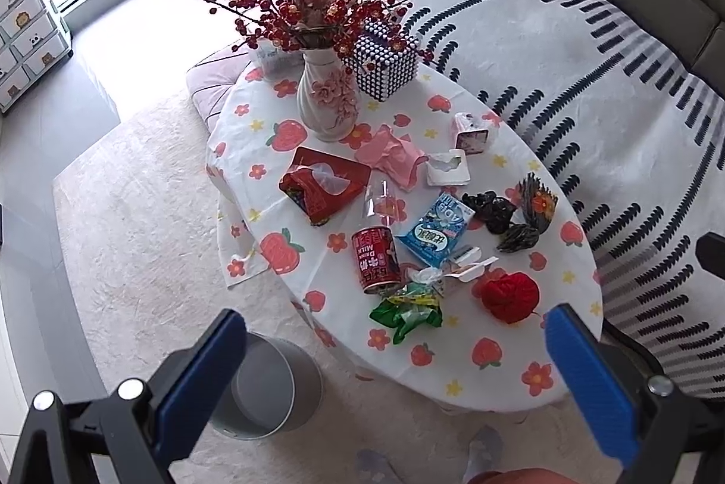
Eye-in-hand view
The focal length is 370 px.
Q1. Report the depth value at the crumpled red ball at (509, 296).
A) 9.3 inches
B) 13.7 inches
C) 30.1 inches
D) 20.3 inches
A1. D) 20.3 inches

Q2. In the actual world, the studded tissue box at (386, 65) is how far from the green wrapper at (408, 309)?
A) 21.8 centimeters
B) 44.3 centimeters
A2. B) 44.3 centimeters

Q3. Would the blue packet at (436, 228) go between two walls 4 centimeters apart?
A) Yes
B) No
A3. B) No

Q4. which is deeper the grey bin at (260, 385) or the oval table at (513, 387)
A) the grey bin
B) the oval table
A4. A) the grey bin

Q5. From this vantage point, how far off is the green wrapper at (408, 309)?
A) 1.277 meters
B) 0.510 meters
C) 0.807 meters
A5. B) 0.510 meters

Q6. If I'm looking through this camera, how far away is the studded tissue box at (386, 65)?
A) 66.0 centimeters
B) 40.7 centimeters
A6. A) 66.0 centimeters

